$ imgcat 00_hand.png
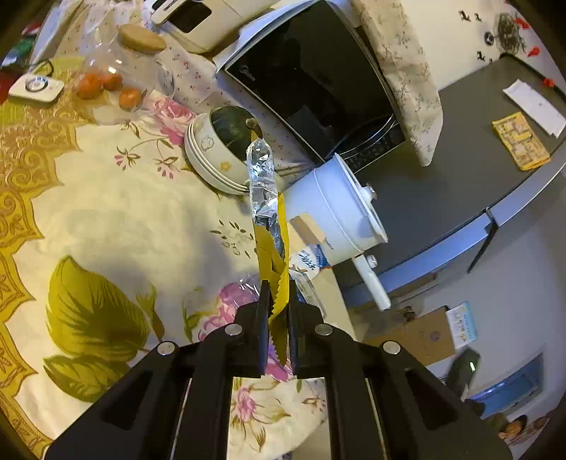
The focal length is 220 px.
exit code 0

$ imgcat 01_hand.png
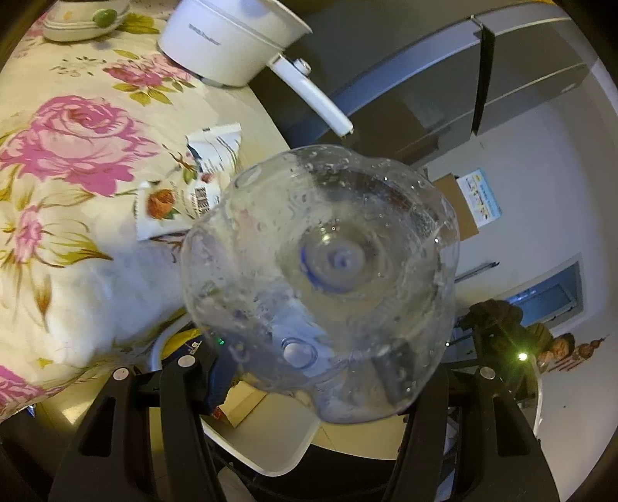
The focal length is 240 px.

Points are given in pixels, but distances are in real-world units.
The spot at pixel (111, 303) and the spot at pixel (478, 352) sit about 207 cm from each other.
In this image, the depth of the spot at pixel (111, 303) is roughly 12 cm.
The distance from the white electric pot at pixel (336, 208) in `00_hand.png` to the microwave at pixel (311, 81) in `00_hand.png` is 27 cm.
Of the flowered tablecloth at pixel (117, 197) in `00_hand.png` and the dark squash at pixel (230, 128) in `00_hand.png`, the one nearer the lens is the flowered tablecloth.
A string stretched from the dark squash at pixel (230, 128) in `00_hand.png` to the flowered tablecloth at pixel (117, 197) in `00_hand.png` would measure 19 cm.
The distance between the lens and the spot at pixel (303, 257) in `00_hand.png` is 43 cm.
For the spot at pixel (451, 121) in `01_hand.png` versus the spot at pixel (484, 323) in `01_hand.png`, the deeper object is the spot at pixel (484, 323) in `01_hand.png`.
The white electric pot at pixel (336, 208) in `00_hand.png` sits 39 cm from the camera.
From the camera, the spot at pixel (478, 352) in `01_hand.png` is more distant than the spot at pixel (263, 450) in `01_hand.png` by 113 cm.
